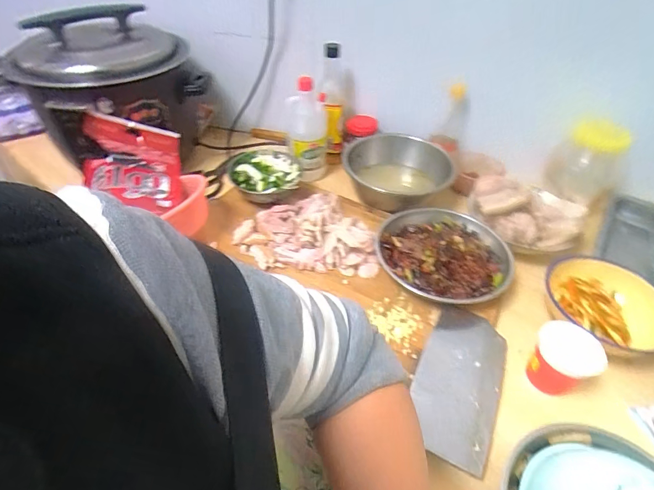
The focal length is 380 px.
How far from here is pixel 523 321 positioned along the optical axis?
604 millimetres

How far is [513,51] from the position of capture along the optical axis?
0.71m

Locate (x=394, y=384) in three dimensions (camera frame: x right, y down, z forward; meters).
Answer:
(0.052, 0.108, 0.292)

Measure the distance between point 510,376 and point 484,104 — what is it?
61.7 centimetres

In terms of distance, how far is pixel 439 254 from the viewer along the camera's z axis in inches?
26.05

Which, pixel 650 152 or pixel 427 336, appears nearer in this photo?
pixel 427 336

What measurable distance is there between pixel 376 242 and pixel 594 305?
1.121ft

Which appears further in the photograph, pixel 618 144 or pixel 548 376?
pixel 618 144

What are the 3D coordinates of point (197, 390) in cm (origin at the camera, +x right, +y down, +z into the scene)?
(-6.4, 7.2, 18.6)

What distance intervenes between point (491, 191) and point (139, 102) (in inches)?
27.12

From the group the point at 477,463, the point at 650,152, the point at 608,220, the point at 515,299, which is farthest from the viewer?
the point at 650,152

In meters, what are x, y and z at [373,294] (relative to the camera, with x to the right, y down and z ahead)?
(0.074, 0.080, 0.610)

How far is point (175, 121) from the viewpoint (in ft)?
2.82

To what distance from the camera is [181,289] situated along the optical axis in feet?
0.58

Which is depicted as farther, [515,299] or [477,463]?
[515,299]

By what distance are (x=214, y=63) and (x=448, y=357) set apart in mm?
960

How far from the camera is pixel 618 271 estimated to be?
60.8 centimetres

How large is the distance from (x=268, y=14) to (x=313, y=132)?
243 millimetres

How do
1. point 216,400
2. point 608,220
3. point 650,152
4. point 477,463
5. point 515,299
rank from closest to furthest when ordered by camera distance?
point 216,400 < point 477,463 < point 515,299 < point 608,220 < point 650,152

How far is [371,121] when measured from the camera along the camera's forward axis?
2.855 feet

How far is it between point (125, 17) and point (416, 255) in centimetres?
71.5

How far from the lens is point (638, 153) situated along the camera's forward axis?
0.95m

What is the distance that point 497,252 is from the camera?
66.7cm
